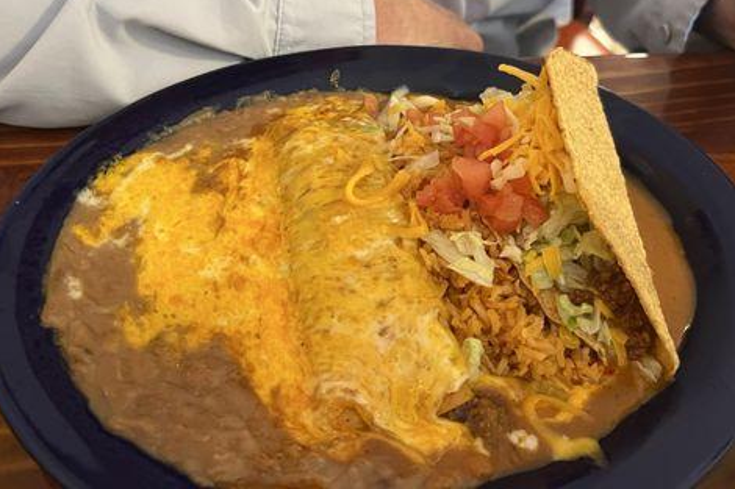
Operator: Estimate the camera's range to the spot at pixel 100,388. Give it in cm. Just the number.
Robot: 43.9
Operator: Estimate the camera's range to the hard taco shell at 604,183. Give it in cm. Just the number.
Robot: 48.2
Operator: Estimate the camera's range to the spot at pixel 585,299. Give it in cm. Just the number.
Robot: 48.7
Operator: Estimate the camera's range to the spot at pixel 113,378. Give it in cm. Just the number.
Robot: 44.5
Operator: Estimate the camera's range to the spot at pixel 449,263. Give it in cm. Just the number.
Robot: 48.4
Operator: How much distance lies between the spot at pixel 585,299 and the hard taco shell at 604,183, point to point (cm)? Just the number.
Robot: 4.7
